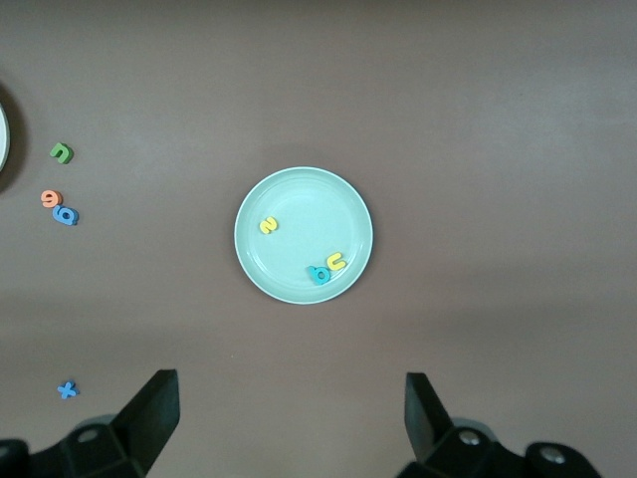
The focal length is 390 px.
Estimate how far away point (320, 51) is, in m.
0.55
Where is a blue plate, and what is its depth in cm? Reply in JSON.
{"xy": [319, 213], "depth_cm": 56.8}
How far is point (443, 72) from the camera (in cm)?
54.8
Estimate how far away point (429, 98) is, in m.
0.55
